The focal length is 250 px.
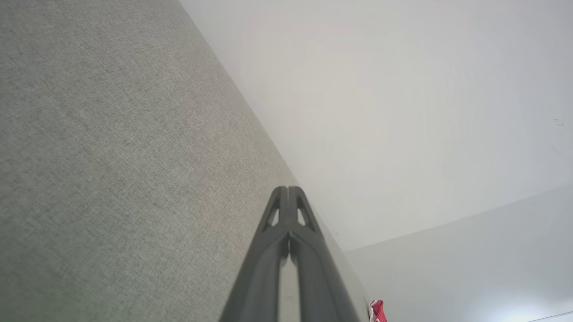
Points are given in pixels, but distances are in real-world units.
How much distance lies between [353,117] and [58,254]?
1.910 feet

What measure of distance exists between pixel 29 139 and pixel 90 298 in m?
0.099

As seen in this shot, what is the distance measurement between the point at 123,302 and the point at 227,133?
0.221 meters

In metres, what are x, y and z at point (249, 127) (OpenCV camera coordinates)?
(-0.061, -0.054, 0.406)

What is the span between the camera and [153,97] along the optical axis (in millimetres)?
236

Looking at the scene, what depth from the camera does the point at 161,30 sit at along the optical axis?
1.002 ft

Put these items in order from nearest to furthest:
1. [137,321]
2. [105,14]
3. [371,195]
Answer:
[137,321] < [105,14] < [371,195]

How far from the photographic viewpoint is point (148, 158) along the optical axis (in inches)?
7.89

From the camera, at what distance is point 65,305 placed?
0.123 m

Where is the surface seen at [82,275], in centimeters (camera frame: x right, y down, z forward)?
(-11.7, 6.6, 13.5)

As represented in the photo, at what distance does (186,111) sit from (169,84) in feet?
0.111

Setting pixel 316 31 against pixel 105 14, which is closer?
pixel 105 14

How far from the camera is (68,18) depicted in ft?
0.635

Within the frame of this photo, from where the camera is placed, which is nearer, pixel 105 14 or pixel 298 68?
pixel 105 14

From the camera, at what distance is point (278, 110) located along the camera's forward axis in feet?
2.068

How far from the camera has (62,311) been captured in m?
0.122

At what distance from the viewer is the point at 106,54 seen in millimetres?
212

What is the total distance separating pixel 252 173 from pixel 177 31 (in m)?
0.221

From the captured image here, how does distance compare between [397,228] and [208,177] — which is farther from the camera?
[397,228]

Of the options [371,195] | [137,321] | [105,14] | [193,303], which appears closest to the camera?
[137,321]

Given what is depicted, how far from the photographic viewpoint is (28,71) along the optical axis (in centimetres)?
15.2

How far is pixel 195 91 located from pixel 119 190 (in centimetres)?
17.3

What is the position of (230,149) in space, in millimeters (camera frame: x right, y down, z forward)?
(-71, -14, 316)
